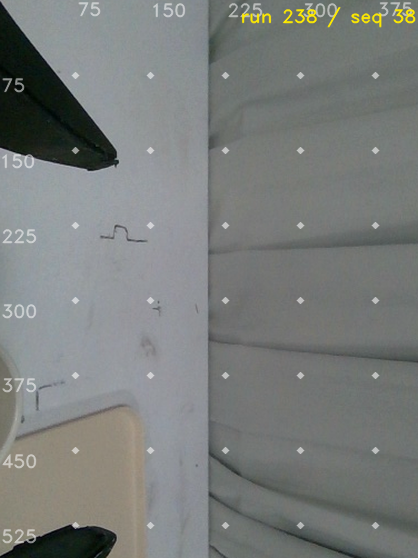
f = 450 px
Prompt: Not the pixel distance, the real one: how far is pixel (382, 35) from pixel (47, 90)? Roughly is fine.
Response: 49 centimetres

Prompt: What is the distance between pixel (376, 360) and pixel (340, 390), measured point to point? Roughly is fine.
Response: 5 centimetres

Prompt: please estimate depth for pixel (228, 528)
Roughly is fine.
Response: 58 centimetres

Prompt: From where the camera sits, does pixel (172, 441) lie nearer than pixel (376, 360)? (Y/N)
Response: N

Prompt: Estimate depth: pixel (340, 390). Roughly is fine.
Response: 47 centimetres

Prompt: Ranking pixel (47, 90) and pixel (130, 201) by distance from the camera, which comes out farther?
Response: Pixel (130, 201)

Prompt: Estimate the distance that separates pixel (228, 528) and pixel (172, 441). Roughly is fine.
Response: 15 centimetres

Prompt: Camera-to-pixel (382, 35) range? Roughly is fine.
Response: 46 centimetres

